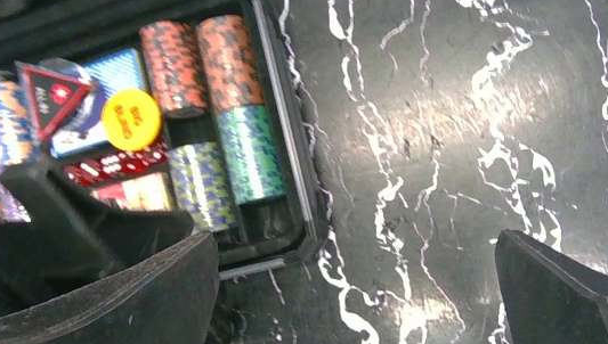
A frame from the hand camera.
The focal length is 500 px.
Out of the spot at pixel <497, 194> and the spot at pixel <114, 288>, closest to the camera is the spot at pixel <114, 288>.
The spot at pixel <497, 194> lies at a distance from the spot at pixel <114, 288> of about 313 mm.
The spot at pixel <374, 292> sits 380 mm from the camera.
